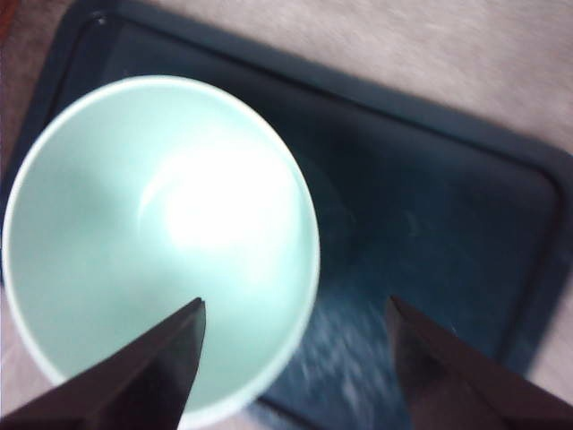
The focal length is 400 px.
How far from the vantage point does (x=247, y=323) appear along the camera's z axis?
0.18 metres

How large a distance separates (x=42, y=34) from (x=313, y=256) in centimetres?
20.0

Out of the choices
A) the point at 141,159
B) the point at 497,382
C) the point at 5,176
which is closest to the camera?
the point at 497,382

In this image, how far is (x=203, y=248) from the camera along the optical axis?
197mm

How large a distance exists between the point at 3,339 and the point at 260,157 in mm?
178

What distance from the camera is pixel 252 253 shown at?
191 mm

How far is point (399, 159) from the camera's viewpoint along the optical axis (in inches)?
7.09

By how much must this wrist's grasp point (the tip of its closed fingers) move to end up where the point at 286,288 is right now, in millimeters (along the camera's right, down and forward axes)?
(-4, 2, 51)

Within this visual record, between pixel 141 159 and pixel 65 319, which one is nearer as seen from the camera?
pixel 65 319

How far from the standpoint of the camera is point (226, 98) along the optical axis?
141 mm

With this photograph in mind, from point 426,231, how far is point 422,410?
94mm

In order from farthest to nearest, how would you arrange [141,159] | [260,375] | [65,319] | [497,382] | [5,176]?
[5,176] > [141,159] > [65,319] > [260,375] > [497,382]

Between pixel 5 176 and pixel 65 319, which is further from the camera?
pixel 5 176

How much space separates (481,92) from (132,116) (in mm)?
148

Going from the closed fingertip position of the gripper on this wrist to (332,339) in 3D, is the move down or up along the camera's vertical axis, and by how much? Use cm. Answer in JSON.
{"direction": "down", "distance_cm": 2.7}

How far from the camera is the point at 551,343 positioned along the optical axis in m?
0.17

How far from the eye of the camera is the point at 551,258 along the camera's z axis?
6.55 inches

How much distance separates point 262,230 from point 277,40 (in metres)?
0.09

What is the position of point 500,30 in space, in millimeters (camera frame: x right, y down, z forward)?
(90, -80, 177)

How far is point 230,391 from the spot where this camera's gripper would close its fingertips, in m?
0.04

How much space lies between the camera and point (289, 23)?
19.4cm

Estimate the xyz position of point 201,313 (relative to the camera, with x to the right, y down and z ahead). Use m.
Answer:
(-0.027, 0.029, 0.119)

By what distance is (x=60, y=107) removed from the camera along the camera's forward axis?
21.3cm

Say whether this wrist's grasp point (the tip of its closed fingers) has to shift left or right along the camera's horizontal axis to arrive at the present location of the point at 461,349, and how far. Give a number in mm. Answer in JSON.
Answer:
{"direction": "right", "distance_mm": 35}

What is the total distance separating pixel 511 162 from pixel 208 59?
0.15 meters

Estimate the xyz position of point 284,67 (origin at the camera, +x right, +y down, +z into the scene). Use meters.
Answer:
(-0.004, -0.068, 0.189)

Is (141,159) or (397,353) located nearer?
(397,353)
